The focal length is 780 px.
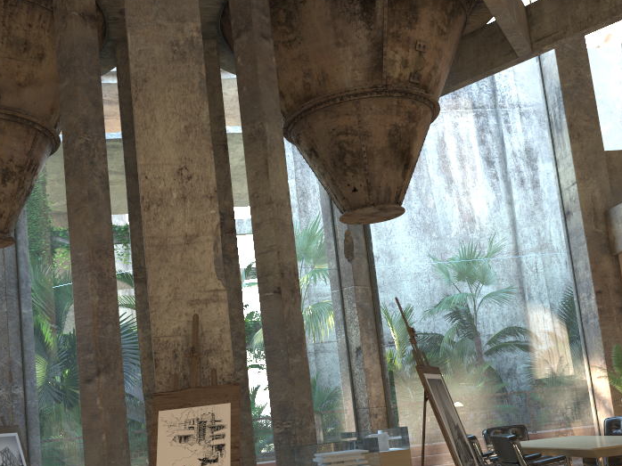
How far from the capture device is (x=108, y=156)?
4661cm

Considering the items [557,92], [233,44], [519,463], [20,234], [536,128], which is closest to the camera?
[519,463]

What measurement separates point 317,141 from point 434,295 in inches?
1754

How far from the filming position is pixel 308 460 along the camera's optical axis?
52014 millimetres

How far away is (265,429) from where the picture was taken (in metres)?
40.3

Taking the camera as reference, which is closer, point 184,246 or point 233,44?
point 184,246

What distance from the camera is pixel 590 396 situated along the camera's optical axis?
45407 millimetres

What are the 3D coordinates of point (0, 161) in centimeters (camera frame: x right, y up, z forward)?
(-345, 79, 868)

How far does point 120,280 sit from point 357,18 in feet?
128

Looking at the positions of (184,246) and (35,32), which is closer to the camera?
(184,246)

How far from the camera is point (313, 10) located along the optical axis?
30.0 feet

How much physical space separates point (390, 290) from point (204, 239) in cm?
4593

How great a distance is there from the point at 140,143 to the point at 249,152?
197cm

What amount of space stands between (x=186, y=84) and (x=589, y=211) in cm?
834

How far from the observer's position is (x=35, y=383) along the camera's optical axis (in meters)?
35.3

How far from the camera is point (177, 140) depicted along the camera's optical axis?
6521 mm

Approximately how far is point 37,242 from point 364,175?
3697cm

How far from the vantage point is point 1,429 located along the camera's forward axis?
9093mm

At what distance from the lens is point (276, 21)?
369 inches

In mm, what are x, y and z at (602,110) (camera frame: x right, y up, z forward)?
(20358, 8470, 57010)

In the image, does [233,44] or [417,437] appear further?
[417,437]

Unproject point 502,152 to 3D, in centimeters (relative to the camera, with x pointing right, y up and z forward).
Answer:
(1333, 551, 5637)

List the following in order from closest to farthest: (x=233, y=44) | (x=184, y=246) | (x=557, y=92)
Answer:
1. (x=184, y=246)
2. (x=233, y=44)
3. (x=557, y=92)
